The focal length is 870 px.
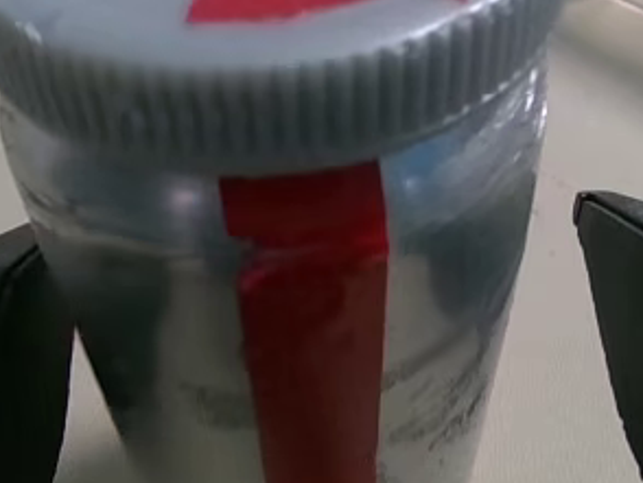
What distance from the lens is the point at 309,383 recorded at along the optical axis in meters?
0.08

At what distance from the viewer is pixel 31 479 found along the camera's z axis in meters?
0.10

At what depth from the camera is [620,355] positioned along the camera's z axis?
111mm

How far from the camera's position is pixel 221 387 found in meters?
0.08

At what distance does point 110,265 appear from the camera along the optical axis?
75 millimetres

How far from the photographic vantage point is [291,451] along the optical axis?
84 mm
